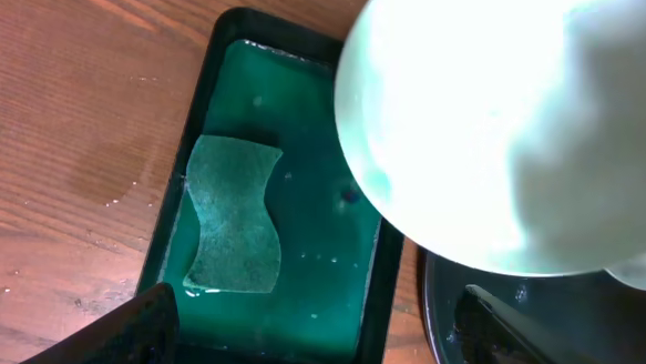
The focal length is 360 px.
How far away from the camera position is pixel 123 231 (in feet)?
0.893

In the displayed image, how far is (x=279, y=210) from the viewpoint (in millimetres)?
305

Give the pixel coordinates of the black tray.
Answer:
[448, 332]

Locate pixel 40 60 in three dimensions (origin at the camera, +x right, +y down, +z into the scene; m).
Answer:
(-0.216, -0.093, 0.268)

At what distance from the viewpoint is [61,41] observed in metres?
0.273

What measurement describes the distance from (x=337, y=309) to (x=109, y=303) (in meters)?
0.178

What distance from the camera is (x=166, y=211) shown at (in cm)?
28.0

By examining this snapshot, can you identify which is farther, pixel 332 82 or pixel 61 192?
pixel 332 82

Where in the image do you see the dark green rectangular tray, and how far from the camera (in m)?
(187, 143), 0.288 m

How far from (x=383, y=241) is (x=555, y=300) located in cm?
20.1

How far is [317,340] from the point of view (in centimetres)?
30.3

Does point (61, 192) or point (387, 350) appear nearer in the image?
point (61, 192)

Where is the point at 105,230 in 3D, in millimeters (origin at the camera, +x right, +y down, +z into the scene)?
(-164, 36, 269)

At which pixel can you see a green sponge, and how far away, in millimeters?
(234, 216), 289 millimeters

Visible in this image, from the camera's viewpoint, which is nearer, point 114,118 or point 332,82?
point 114,118

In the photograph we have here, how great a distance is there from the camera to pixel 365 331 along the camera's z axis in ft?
1.030

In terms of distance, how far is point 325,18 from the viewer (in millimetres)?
338

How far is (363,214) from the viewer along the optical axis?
0.326 m

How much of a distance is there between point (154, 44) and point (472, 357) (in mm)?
311

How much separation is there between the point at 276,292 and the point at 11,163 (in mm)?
220
